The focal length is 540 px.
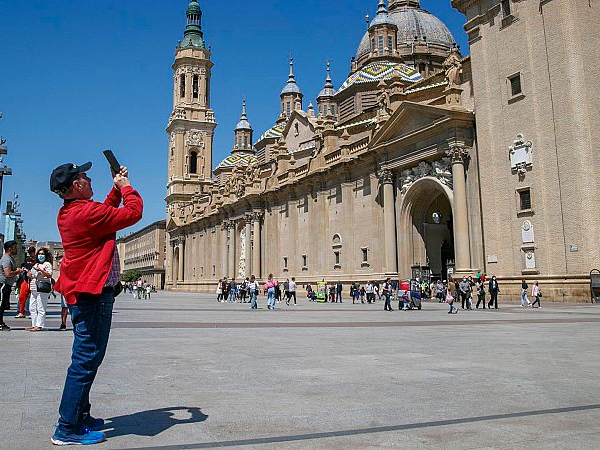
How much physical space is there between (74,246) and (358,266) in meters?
37.1

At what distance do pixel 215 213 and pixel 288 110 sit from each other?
1896 centimetres

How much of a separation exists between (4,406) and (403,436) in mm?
3092

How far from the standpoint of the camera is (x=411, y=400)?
486cm

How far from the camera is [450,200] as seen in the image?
3186 centimetres

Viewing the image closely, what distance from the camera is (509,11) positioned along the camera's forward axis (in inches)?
1152

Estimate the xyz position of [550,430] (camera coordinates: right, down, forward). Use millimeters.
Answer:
(1765, 1452, 3936)

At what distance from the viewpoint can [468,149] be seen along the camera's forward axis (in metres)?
31.0

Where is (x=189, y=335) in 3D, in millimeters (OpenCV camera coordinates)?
(-2186, 2183, 10565)

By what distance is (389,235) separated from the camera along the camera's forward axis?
36339 millimetres

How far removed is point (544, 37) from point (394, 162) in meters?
11.7

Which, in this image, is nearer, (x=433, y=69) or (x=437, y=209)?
(x=437, y=209)

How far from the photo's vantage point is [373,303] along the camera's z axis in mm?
33243

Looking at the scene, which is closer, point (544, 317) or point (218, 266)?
point (544, 317)

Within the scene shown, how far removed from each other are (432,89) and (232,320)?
2749 centimetres

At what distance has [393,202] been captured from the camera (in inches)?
1445

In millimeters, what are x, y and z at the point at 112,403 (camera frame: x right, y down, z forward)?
(-1606, 1529, 4539)

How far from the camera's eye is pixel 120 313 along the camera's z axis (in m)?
18.7

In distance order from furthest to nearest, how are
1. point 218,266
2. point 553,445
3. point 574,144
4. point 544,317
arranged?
point 218,266 > point 574,144 > point 544,317 > point 553,445

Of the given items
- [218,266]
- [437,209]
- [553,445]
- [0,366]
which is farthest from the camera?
[218,266]

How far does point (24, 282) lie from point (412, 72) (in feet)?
145

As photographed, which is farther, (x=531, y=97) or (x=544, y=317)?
(x=531, y=97)

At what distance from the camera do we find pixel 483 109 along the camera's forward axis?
30203 millimetres
